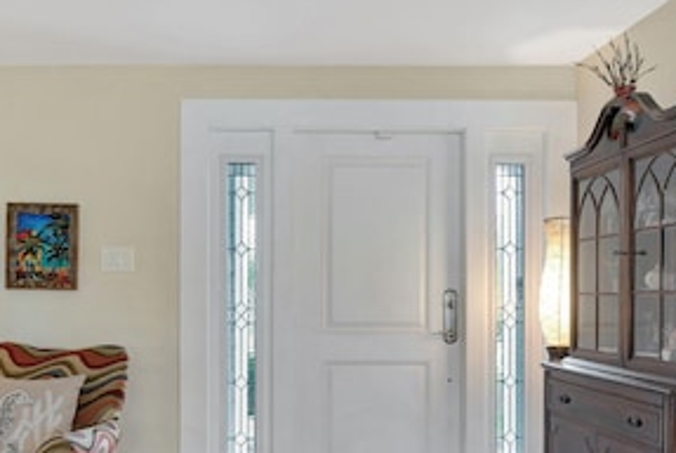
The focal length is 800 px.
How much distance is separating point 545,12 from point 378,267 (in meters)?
1.46

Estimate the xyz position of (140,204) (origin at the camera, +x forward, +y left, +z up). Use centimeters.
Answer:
(412, 104, 11)

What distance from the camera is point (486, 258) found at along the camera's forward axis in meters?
4.28

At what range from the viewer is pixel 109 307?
4.04 meters

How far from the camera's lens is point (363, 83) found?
4.32 meters

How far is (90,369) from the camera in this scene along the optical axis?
3.62 metres

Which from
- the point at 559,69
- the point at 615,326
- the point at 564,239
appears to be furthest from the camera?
the point at 559,69

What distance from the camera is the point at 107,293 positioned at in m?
4.05

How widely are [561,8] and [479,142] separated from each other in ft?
2.99

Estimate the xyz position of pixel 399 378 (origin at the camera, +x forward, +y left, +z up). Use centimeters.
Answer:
(424, -32, -82)

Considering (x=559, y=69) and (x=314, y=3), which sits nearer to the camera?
(x=314, y=3)

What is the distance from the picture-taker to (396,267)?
4289 mm

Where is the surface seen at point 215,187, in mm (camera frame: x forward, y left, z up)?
(4175, 649, 198)

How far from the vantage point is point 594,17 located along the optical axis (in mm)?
3725

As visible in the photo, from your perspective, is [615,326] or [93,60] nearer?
[615,326]

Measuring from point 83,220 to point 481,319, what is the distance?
7.05 ft

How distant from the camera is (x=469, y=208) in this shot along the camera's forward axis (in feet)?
14.1

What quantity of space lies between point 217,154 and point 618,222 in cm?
204

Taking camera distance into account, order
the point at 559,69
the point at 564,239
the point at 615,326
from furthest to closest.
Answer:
1. the point at 559,69
2. the point at 564,239
3. the point at 615,326

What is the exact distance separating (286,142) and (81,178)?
1089mm

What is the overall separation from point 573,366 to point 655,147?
3.02 ft

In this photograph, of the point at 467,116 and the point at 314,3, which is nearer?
the point at 314,3

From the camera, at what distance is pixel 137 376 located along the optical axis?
4.03m
